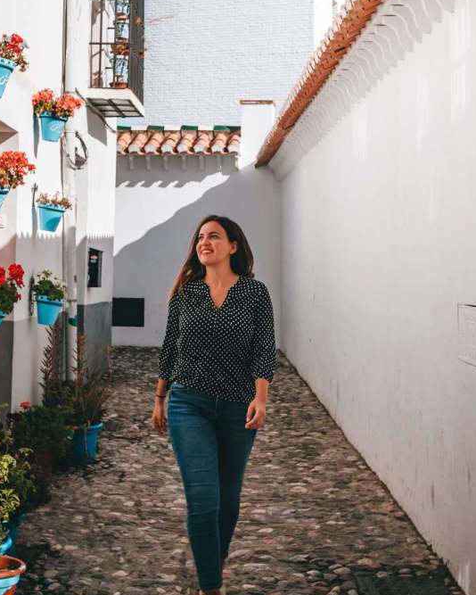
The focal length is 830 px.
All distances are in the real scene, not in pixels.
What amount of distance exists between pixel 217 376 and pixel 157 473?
348cm

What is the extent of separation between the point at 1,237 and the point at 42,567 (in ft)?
10.1

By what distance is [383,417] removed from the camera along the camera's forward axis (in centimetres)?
672

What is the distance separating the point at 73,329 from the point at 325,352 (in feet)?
10.3

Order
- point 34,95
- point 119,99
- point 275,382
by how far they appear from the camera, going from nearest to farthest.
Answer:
point 34,95, point 119,99, point 275,382

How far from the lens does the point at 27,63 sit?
6.48 meters

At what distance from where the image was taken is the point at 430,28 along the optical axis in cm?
528

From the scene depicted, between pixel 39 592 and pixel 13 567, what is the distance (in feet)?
1.31

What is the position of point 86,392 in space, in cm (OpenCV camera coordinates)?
(-146, 91, 791)

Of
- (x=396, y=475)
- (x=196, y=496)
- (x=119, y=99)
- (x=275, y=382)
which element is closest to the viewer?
(x=196, y=496)

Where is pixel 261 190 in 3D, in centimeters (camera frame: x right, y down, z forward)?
(47, -212, 1641)

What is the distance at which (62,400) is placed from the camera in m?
7.68

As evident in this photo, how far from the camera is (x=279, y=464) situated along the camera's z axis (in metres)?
7.55

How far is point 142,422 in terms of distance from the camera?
9.31 meters

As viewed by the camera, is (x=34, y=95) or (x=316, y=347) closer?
(x=34, y=95)

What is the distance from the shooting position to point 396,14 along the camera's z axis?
5637 mm

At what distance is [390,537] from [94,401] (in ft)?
10.6

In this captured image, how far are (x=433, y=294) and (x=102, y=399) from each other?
3.96 m

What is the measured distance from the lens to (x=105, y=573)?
480 cm

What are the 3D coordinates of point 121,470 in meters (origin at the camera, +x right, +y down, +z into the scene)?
(-1.02, 1.51, 7.22)

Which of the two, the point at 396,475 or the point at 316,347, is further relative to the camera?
the point at 316,347

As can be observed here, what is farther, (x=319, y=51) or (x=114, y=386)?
(x=114, y=386)

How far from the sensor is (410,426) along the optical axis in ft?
19.0
